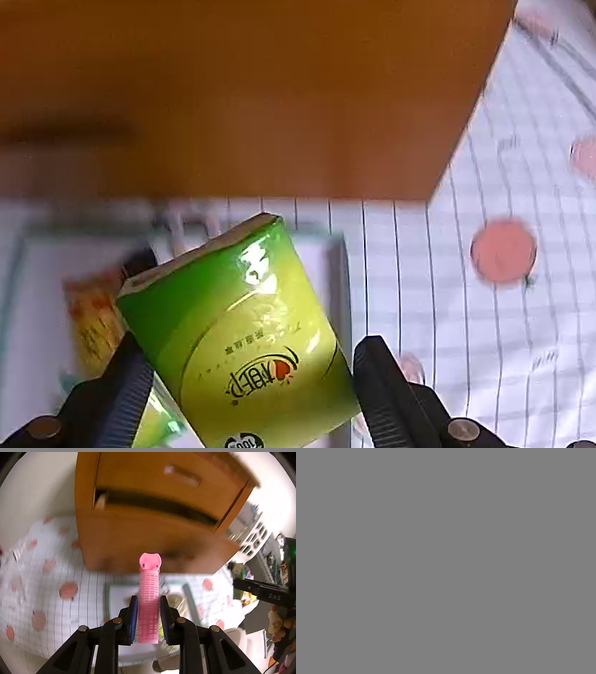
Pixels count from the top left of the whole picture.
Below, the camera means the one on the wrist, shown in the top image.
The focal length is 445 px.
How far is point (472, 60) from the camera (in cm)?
13.6
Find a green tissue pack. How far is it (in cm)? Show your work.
Location: (241, 352)
Edges: (168, 389), (322, 310)
Size in pixels = sqrt((322 - 168)^2 + (389 - 310)^2) = 173 px
Actual size: about 4.2 cm
Depth = focal length * actual size / size in pixels = 445 * 4.2 / 173 = 10.8 cm
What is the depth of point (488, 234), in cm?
35.4
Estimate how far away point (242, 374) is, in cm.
10.1
